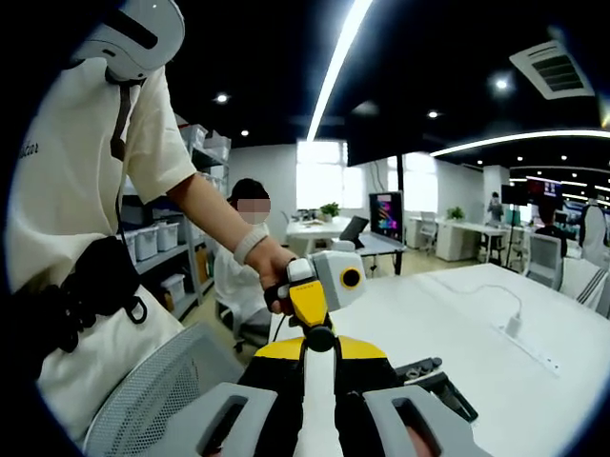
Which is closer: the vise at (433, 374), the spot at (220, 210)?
Closer: the vise at (433, 374)
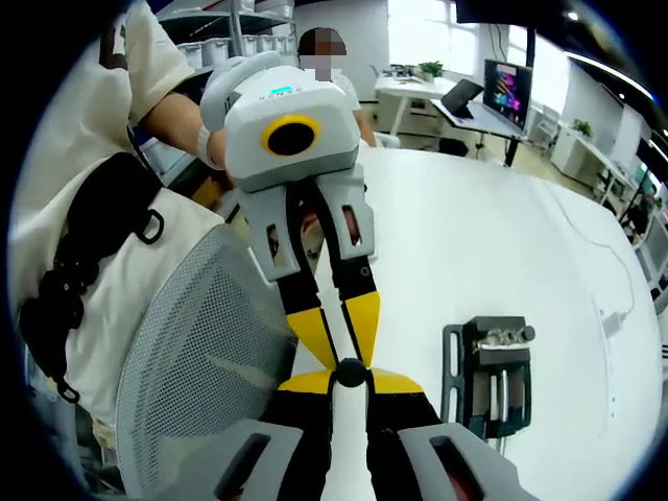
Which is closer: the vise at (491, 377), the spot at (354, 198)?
Closer: the spot at (354, 198)
